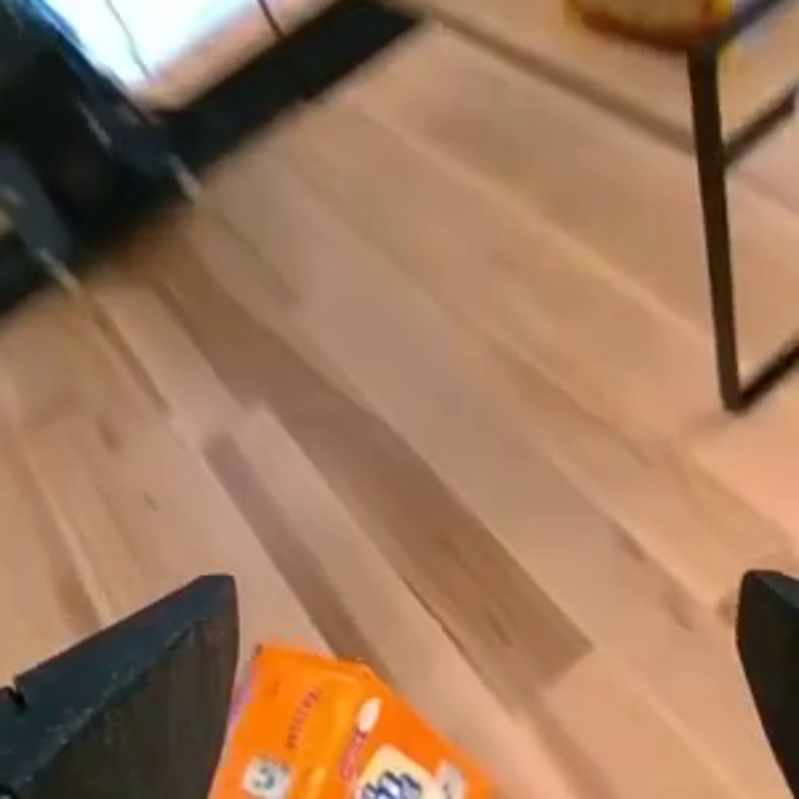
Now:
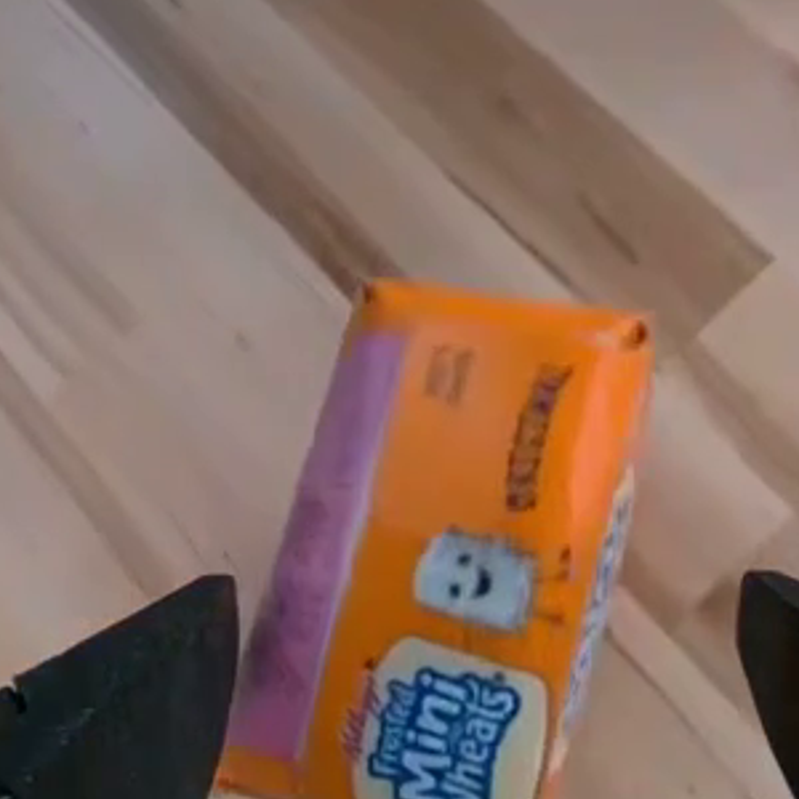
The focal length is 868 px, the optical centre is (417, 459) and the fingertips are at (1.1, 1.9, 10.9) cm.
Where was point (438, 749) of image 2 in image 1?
out of view
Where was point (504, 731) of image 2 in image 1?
out of view
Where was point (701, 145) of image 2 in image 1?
[559, 573]
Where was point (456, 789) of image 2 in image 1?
out of view
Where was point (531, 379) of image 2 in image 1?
[305, 691]
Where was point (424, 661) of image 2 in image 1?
out of view
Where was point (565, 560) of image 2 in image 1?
[308, 773]
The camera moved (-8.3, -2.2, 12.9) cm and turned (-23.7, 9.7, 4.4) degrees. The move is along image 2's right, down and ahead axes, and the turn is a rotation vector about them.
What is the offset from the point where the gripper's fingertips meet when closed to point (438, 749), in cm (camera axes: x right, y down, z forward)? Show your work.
Same point in image 1: out of view, so can't triangulate
Depth: about 10.2 cm
Right of the camera = (x - centre x) * depth / focal length = (438 - 417) * 10.2 / 868 = 0.2 cm
Down from the camera = (y - centre y) * depth / focal length = (749 - 459) * 10.2 / 868 = 3.4 cm
Offset = (right, down, depth) - fingertips = (0.2, 3.4, 10.2) - (1.1, 1.9, 10.9) = (-0.9, 1.5, -0.7) cm
If I closed now, would that point be between the fingertips? maybe
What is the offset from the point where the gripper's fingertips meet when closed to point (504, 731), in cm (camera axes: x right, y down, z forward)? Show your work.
Same point in image 1: out of view, so can't triangulate
Depth: about 10.1 cm
Right of the camera = (x - centre x) * depth / focal length = (504 - 417) * 10.1 / 868 = 1.0 cm
Down from the camera = (y - centre y) * depth / focal length = (731 - 459) * 10.1 / 868 = 3.2 cm
Offset = (right, down, depth) - fingertips = (1.0, 3.2, 10.1) - (1.1, 1.9, 10.9) = (-0.1, 1.3, -0.8) cm
If I closed now, would that point be between the fingertips? yes
